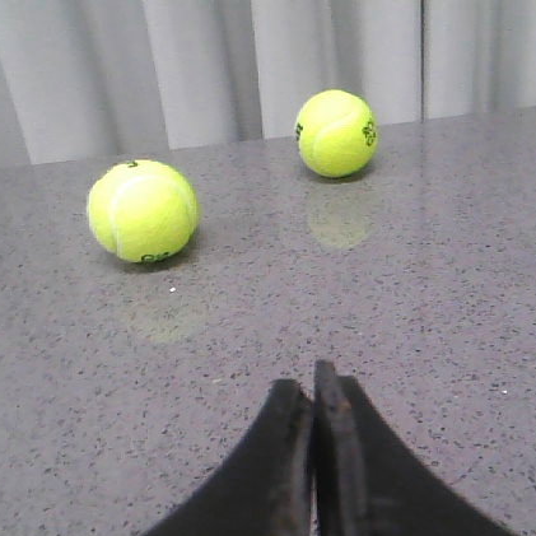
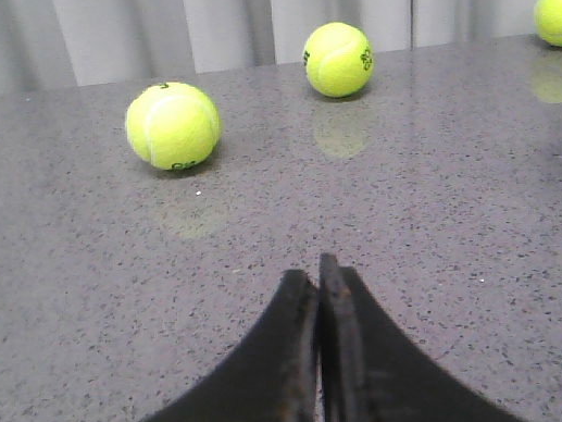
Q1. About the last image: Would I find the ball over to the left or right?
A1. left

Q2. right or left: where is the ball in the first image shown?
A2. left

